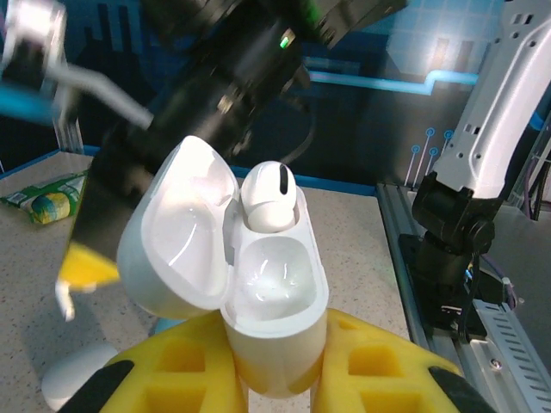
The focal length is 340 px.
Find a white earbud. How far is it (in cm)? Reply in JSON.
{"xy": [269, 188], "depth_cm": 8.3}
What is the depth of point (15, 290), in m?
0.39
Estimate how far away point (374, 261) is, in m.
0.49
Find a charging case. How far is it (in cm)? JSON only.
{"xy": [192, 260], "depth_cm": 6.1}
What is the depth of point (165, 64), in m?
0.70
